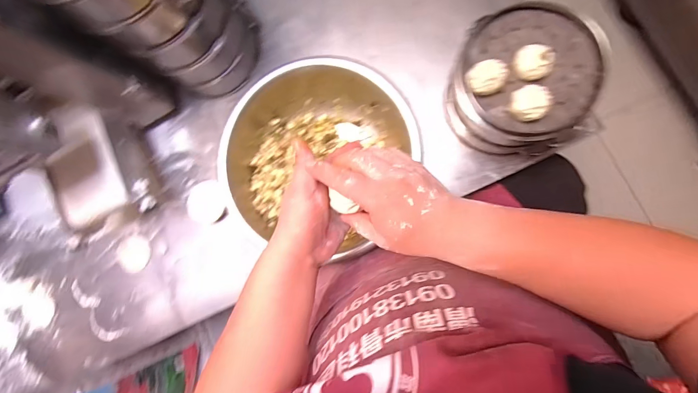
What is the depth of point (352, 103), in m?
0.481
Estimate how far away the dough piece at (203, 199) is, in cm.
63.0
